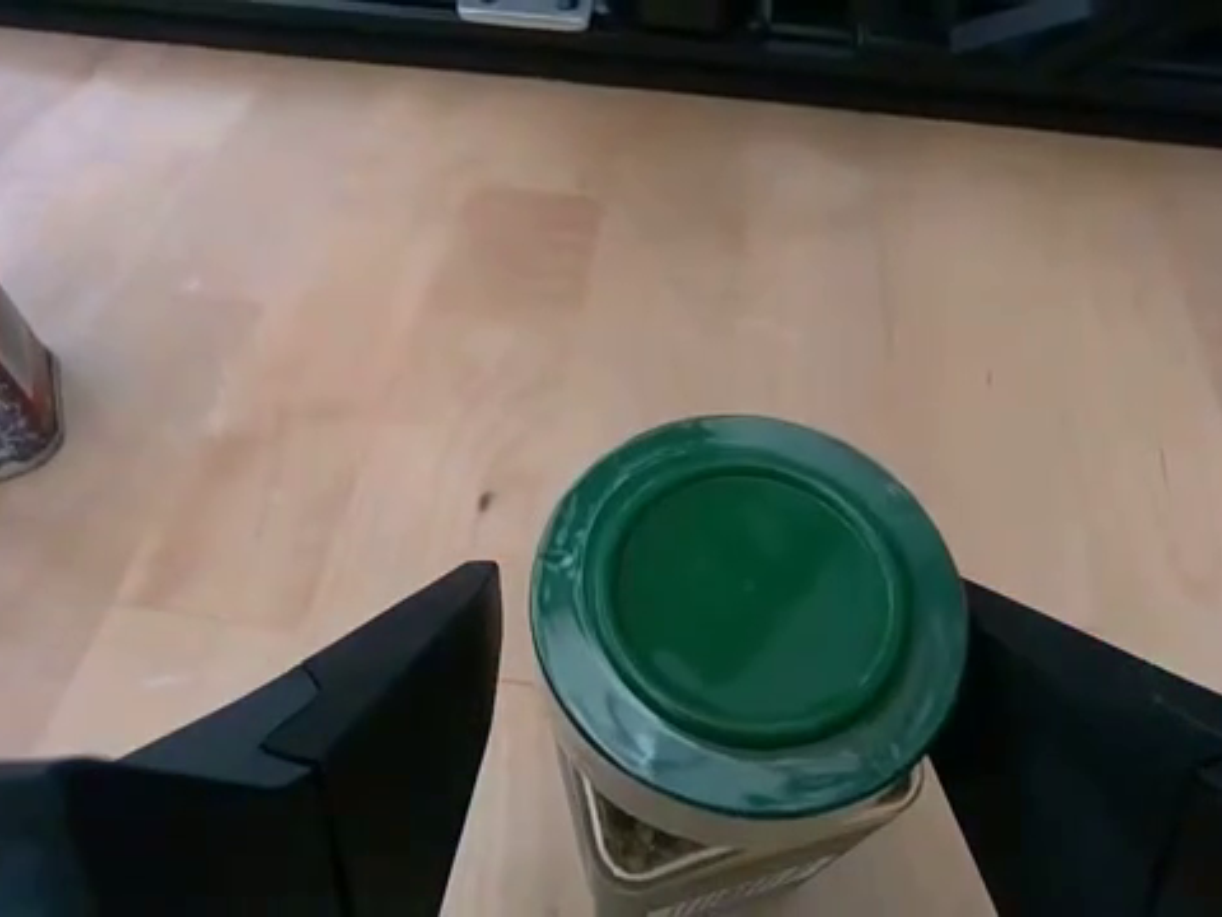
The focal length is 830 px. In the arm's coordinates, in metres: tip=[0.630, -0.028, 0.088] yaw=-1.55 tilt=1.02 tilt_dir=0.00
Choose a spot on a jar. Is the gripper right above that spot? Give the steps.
Jar: at (747, 668)
Where the gripper would land: (696, 610)
Offset right in the picture: about 0.001 m
Offset up in the picture: about -0.019 m
Picture right, in the arm's axes = (cos(yaw), sin(yaw)) = (cos(-1.55), sin(-1.55)) = (0.021, -1.000)
Picture up, in the arm's axes = (-sin(yaw), cos(yaw)) = (1.000, 0.021)
Move = offset right * picture right + offset up * picture up = 0.001 * (0.021, -1.000) + (-0.019) * (1.000, 0.021) = (-0.019, -0.001) m
New position = tip + move = (0.630, -0.028) + (-0.019, -0.001) = (0.611, -0.029) m
Length of the move = sqrt((-0.019)^2 + (-0.001)^2) = 0.019 m
Lined up (within 0.02 m)? 0.019 < 0.02, so yes
